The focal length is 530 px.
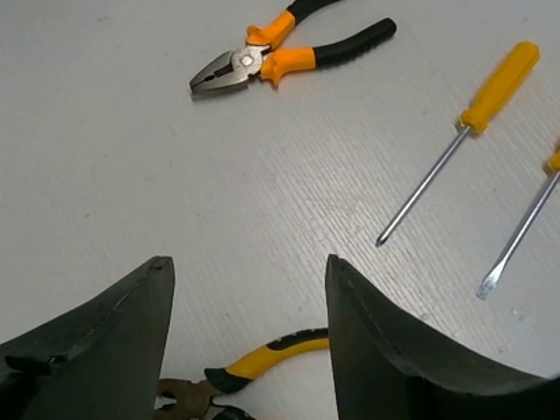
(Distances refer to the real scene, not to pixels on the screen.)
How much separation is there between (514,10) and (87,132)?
30.1cm

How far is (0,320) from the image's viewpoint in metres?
0.32

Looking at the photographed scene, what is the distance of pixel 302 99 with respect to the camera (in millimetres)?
354

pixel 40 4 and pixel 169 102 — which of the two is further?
pixel 40 4

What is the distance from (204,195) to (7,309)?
0.14 metres

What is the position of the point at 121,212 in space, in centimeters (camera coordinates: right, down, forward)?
(-10.1, 0.2, 33.9)

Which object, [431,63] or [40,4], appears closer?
[431,63]

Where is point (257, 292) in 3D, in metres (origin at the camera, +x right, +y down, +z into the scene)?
(-0.014, 0.050, 0.322)

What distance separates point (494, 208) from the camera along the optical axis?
0.33 meters

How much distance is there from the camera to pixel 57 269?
331 millimetres

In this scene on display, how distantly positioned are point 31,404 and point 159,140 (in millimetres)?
300

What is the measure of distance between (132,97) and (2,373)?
0.31 metres

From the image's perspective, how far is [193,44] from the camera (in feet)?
1.21

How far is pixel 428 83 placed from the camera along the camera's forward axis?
35.3cm

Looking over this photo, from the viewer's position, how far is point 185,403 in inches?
11.77

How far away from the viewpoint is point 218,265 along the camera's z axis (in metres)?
0.33

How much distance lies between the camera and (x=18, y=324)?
323 mm

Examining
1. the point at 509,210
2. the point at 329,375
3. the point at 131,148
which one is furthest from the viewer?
the point at 131,148

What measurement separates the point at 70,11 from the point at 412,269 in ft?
0.98

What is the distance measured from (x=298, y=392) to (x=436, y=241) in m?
0.12

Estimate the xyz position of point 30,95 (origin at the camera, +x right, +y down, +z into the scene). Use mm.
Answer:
(-173, -79, 364)

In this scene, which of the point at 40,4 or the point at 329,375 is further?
the point at 40,4

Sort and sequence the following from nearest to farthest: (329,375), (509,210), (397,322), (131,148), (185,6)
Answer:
(397,322)
(329,375)
(509,210)
(131,148)
(185,6)
